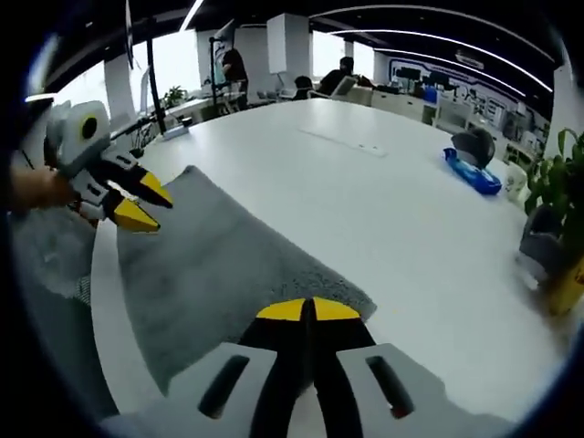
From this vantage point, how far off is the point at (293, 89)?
Roughly 270.1 centimeters.
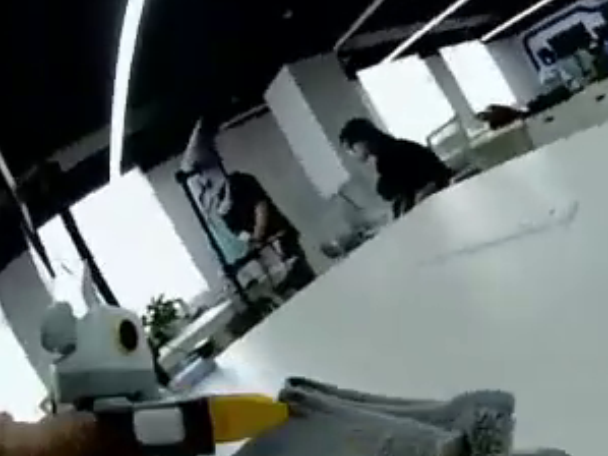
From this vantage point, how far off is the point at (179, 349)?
Roughly 216.3 centimeters.
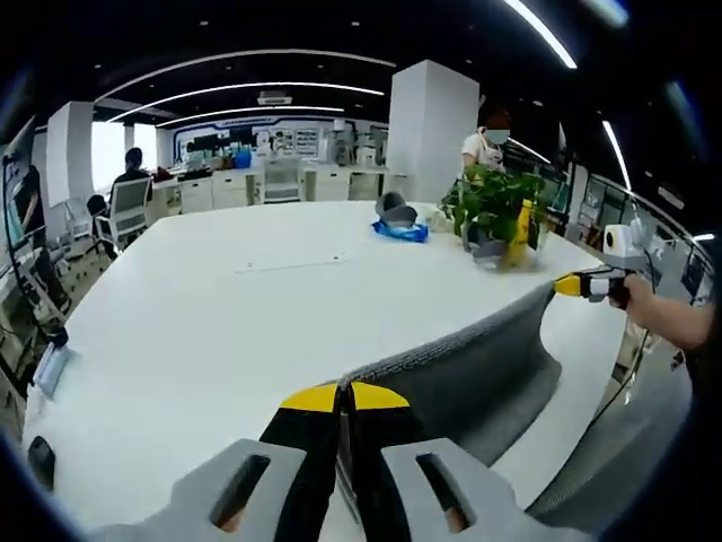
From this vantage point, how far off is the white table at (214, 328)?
Roughly 32.2 centimeters.
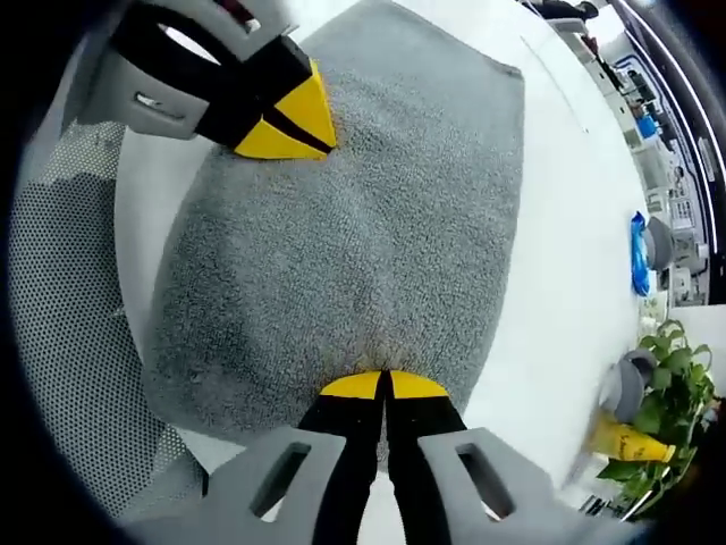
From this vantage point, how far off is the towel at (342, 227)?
Roughly 11.3 centimeters.
